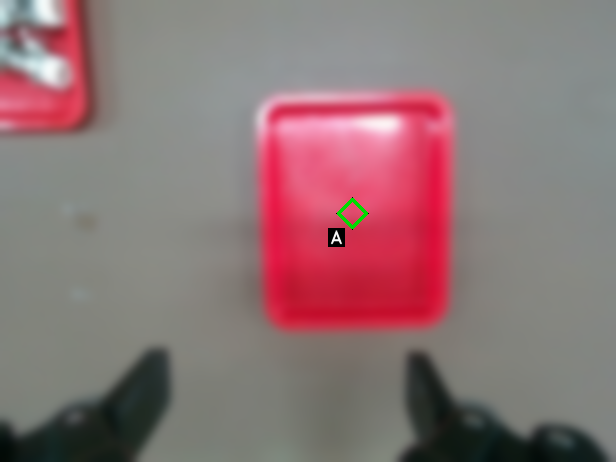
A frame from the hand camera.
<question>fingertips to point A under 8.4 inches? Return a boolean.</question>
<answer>false</answer>
